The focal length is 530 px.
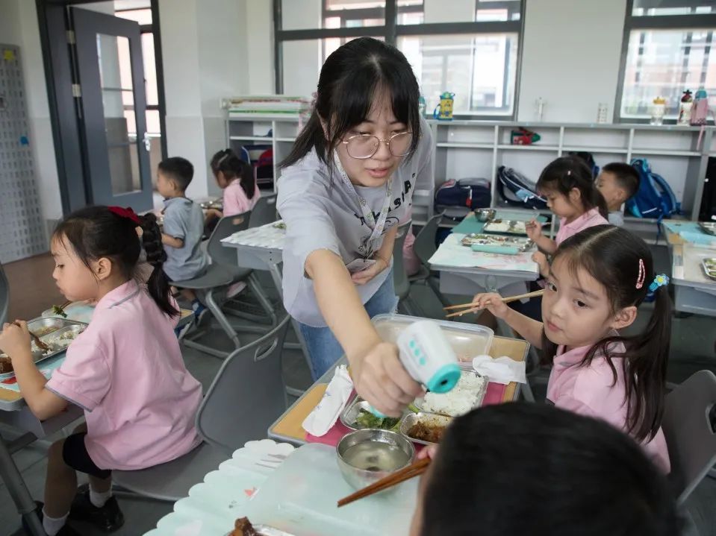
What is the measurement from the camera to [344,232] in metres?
1.29

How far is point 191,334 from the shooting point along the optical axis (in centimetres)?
337

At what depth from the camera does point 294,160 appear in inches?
48.8

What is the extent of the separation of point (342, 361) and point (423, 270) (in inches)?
84.7

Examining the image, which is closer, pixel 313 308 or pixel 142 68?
pixel 313 308

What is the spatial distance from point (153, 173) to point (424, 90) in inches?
186

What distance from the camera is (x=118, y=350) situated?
1385 mm

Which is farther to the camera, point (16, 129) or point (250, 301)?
point (16, 129)

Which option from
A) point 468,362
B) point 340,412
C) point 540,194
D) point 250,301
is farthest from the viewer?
point 250,301

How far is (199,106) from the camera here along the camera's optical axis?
15.7ft

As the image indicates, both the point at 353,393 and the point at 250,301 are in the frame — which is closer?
the point at 353,393

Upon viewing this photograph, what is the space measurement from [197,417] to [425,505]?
878 mm

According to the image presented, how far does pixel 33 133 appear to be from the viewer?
4.98m

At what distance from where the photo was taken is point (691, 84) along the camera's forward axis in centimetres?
444

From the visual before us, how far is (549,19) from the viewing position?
4520mm

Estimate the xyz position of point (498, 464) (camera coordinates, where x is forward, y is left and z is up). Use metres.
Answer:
(0.44, -0.12, -0.16)

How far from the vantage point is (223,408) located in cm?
132

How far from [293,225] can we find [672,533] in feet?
2.53

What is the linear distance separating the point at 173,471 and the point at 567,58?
453 cm

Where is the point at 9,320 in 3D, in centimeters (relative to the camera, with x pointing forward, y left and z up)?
(331, 217, -33)

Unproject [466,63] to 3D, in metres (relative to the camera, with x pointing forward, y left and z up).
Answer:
(4.94, -1.01, 1.90)

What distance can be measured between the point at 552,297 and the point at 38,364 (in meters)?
1.40

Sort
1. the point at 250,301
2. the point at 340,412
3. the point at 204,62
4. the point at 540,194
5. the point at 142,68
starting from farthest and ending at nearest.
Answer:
the point at 142,68 → the point at 204,62 → the point at 250,301 → the point at 540,194 → the point at 340,412
